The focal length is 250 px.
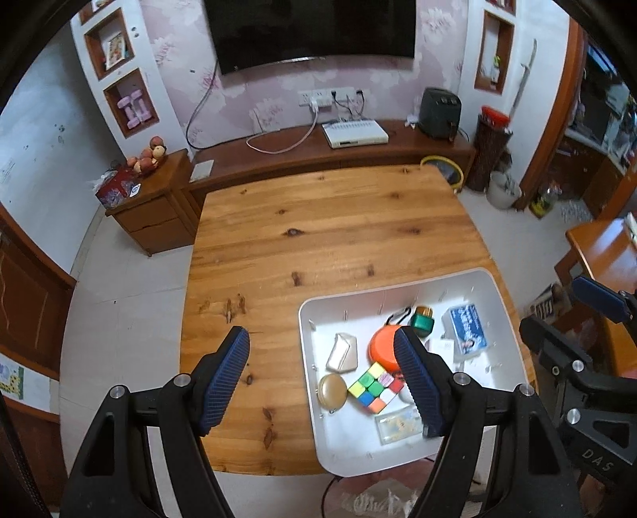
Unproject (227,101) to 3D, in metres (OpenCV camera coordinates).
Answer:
(-0.530, -0.948, 1.095)

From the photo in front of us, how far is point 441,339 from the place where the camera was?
13.19 inches

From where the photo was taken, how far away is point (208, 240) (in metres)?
0.508

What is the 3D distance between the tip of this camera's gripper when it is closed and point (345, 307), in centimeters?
23.1

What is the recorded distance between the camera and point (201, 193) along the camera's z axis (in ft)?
3.951

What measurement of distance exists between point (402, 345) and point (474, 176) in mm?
1718

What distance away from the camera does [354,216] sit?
0.515m

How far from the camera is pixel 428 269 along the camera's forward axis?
0.435 metres

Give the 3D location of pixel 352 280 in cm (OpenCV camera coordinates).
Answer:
(5.8, 2.4, 43.3)

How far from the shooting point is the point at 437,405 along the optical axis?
2.53 inches

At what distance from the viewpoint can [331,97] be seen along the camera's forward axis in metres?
1.183

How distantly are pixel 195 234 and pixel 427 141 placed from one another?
145.2 cm

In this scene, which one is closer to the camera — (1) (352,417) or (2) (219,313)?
(1) (352,417)

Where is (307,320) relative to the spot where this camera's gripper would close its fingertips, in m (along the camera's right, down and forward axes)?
(-0.018, 0.042, 0.215)

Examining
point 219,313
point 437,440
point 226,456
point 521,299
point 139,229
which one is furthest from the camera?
point 139,229

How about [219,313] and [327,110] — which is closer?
[219,313]

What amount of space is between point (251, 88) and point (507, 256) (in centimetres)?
177.6

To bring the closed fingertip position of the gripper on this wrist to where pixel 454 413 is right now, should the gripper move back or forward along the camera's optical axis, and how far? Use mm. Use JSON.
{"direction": "back", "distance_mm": 72}

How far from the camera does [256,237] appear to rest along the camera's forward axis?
1.644ft

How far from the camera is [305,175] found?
0.601 meters

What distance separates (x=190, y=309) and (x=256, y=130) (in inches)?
50.80

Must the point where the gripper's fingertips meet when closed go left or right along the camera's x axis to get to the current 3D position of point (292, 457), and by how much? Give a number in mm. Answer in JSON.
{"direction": "left", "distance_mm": 41}

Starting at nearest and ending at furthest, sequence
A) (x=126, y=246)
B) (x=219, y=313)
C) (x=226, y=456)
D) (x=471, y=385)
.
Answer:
(x=471, y=385)
(x=226, y=456)
(x=219, y=313)
(x=126, y=246)

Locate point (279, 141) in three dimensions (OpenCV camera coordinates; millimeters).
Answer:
(-227, -711, 1247)

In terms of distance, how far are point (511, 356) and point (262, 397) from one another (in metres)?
0.391

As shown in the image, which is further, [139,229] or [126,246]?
[126,246]

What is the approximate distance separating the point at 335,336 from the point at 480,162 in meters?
1.549
